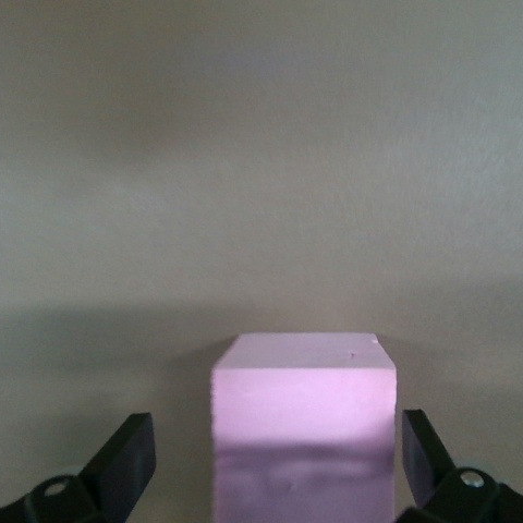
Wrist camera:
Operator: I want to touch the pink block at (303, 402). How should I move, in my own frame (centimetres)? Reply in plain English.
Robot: To get to the pink block at (303, 402): 0.9 cm to the right, 1.9 cm up and 2.9 cm back.
